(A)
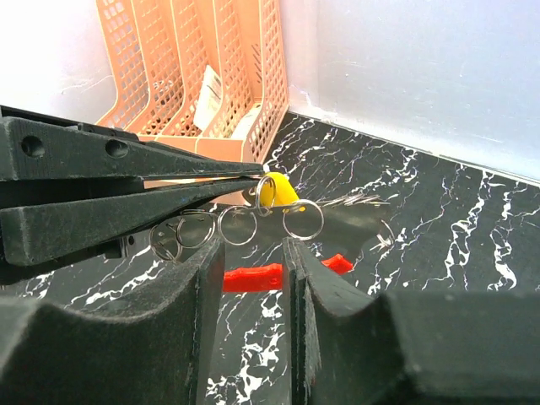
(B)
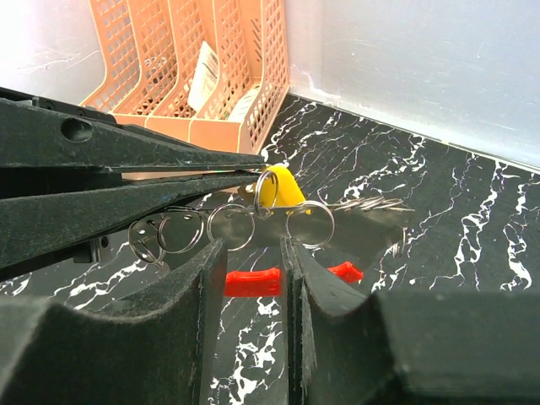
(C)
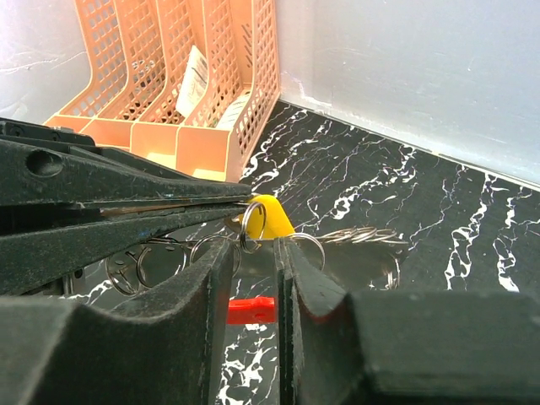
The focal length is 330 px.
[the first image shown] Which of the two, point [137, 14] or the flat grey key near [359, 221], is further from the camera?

point [137, 14]

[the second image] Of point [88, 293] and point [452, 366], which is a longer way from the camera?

point [88, 293]

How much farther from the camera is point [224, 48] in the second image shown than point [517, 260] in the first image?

167 millimetres

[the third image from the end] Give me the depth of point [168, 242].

196 millimetres

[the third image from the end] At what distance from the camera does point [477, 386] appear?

29 millimetres

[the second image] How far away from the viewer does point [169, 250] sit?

159 millimetres

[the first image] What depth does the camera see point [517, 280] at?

395 millimetres

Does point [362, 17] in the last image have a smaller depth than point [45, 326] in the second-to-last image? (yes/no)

no

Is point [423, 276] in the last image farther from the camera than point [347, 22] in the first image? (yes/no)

no

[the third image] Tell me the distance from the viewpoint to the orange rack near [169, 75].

582 millimetres

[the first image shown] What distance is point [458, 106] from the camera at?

527 millimetres

